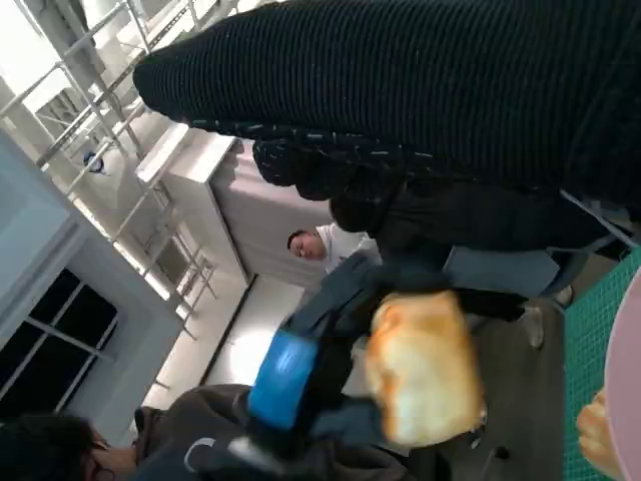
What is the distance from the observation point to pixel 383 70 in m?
0.065

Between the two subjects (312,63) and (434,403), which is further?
(434,403)

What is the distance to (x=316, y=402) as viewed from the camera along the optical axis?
22.2cm

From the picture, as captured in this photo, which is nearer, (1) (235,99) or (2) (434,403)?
(1) (235,99)

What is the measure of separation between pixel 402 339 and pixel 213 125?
129mm

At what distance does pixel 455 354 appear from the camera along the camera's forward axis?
0.171 m

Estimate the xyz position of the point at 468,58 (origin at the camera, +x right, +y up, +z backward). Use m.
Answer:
(0.022, 0.027, -0.060)

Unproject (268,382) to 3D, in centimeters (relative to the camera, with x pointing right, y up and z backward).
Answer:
(-2.7, -7.6, -21.2)

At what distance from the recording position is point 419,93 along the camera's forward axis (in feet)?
0.209

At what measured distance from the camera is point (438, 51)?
0.061m

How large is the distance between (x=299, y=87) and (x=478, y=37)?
0.095ft

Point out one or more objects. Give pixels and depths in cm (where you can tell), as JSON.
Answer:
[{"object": "glove", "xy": [401, 89], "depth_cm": 6.4}, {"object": "person", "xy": [327, 246]}, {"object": "roll", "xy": [421, 367], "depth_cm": 17.1}]

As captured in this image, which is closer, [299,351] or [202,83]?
[202,83]

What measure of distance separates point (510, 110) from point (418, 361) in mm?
133

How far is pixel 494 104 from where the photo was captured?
0.200 ft

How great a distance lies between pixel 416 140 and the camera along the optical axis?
0.220ft

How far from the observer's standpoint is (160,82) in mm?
80

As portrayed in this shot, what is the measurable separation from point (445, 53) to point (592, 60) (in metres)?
0.020
